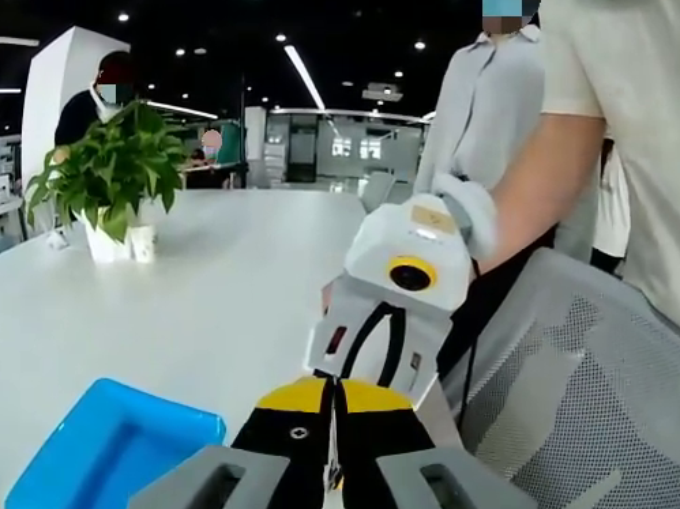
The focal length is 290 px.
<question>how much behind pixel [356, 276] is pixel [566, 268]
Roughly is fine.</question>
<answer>Approximately 2 in.</answer>
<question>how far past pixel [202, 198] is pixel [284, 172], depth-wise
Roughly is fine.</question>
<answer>Approximately 141 in.</answer>
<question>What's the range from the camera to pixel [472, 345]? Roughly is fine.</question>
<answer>Approximately 12 in.</answer>
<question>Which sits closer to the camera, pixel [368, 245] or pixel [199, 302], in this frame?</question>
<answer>Pixel [368, 245].</answer>
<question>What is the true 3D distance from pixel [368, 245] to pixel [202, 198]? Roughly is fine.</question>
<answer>Approximately 53 in.</answer>
